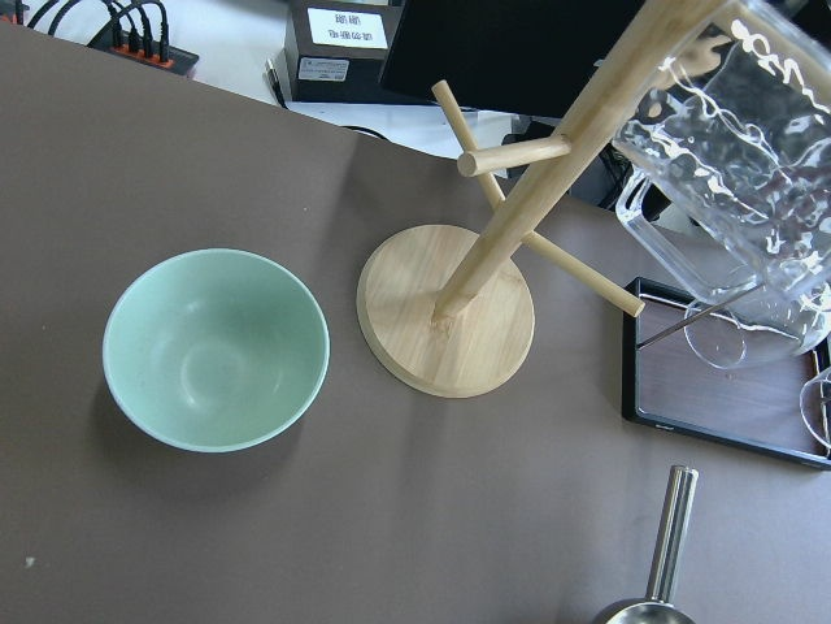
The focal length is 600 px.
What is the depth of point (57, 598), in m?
0.347
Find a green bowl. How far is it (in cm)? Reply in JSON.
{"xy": [217, 337], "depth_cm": 41.9}
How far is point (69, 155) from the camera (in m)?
0.458
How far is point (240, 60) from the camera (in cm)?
66.4
